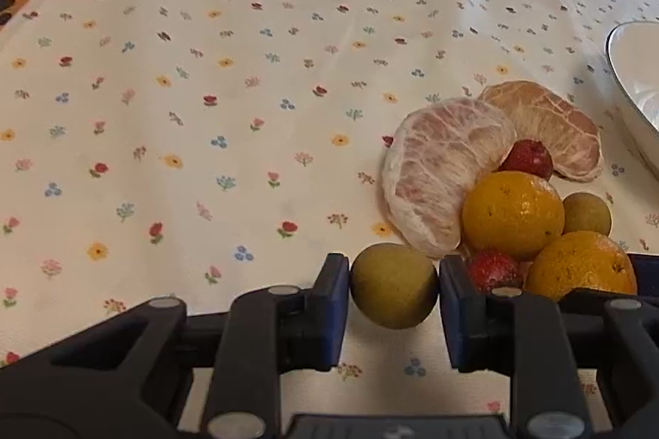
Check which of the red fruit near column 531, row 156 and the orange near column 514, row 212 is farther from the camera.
The red fruit is the farther one.
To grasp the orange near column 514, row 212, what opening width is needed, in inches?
Approximately 1.5 inches.
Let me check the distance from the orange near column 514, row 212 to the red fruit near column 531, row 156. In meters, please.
Close to 0.057 meters.
